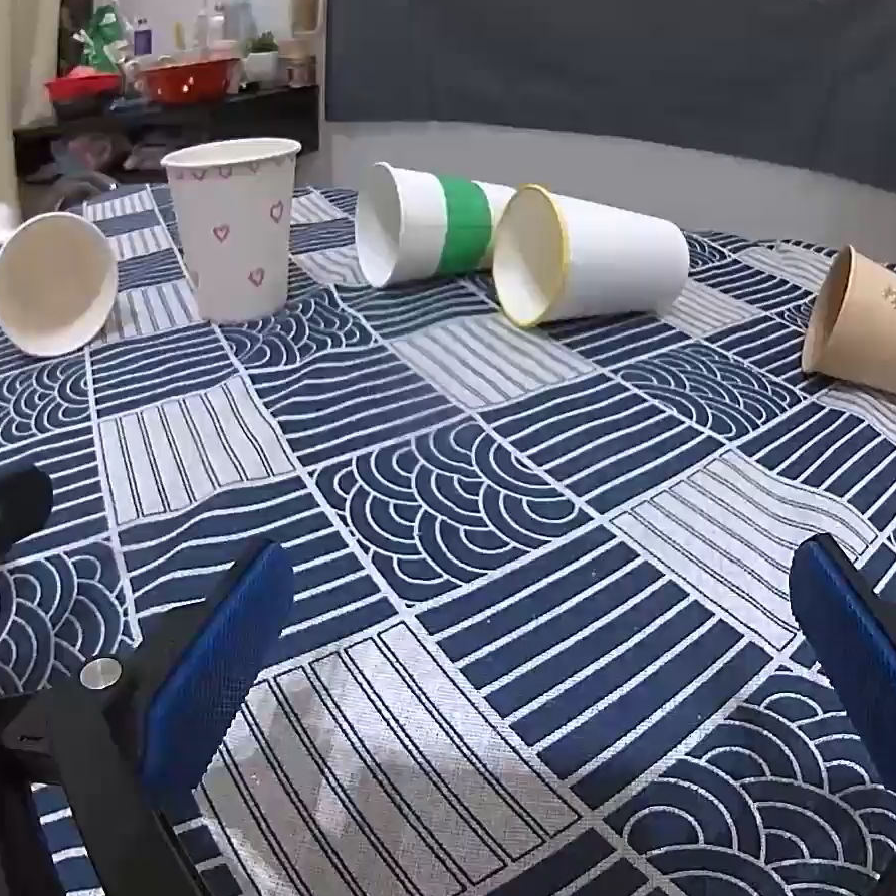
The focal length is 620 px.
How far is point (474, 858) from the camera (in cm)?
10.0
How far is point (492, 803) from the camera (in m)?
0.112
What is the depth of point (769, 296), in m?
0.402
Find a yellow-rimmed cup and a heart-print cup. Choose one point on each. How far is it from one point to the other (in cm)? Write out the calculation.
Yellow-rimmed cup: at (566, 255), depth ≈ 27.9 cm
Heart-print cup: at (231, 188), depth ≈ 25.9 cm
Gap across the image ≈ 16.1 cm
Depth gap = 27.9 − 25.9 = 2.0 cm
Total distance = √(gap across the image² + depth gap²) = √(16.1² + 2.0²) = 16.2 cm
